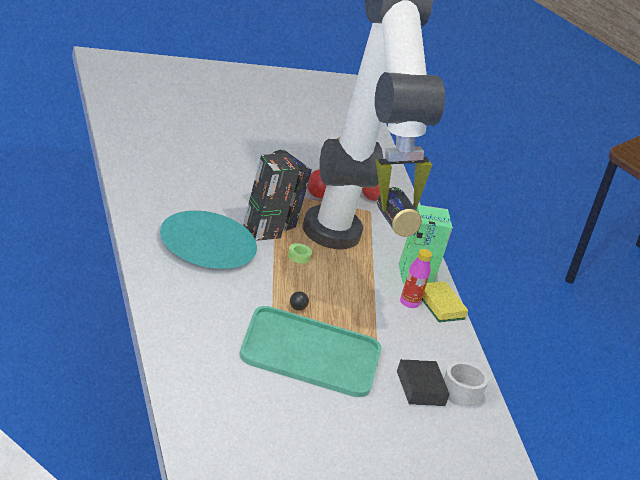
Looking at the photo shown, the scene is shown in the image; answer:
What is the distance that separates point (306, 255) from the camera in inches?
182.17

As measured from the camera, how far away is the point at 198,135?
4.986 m

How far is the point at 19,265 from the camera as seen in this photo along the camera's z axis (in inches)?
214.09

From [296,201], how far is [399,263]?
0.923 ft

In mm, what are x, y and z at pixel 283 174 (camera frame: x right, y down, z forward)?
(-83, -148, 4575)

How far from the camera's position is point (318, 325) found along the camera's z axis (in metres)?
4.435

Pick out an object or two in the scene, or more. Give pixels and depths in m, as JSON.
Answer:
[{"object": "box", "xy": [422, 382], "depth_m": 4.305}, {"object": "tray", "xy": [311, 351], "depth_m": 4.357}]

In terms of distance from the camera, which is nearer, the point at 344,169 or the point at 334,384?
the point at 334,384

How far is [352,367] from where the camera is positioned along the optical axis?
14.252ft

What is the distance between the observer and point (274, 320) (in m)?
4.418

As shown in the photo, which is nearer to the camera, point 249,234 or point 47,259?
point 249,234

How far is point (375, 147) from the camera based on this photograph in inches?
182.59

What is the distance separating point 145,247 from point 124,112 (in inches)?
22.49

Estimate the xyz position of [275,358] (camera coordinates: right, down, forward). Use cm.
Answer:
(-9.5, 25.2, 430.6)

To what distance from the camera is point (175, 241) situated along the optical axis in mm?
4568

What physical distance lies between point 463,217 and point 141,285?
1.955m

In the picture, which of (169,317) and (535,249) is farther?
(535,249)

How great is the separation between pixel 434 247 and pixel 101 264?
1259 mm
